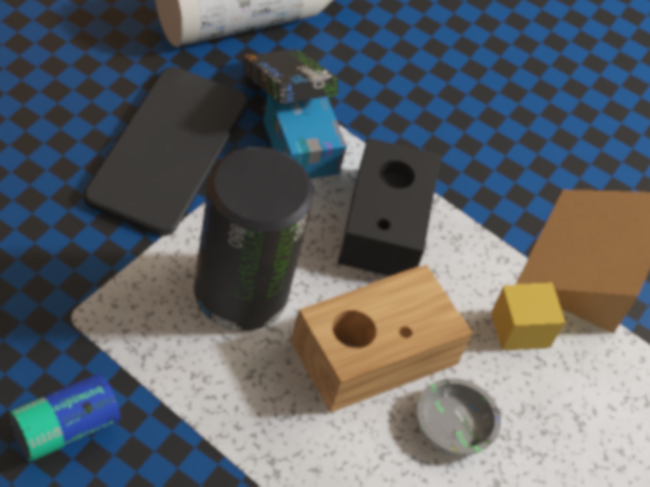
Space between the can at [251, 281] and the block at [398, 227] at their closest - 1.6 inches
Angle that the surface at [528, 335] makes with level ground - 90°
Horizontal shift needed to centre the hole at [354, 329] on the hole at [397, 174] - 5.5 inches
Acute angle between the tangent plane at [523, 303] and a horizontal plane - 0°
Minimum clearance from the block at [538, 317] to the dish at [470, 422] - 1.7 inches
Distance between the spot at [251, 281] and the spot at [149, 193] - 5.5 inches
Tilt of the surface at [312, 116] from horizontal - 0°
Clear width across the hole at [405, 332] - 0.4 inches
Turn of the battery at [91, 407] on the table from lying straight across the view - 32°
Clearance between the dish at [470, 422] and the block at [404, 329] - 0.4 inches
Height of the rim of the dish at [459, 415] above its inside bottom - 0.4 inches
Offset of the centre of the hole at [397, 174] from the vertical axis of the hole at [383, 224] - 1.8 inches
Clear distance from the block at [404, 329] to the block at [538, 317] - 1.3 inches
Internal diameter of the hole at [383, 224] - 0.4 inches
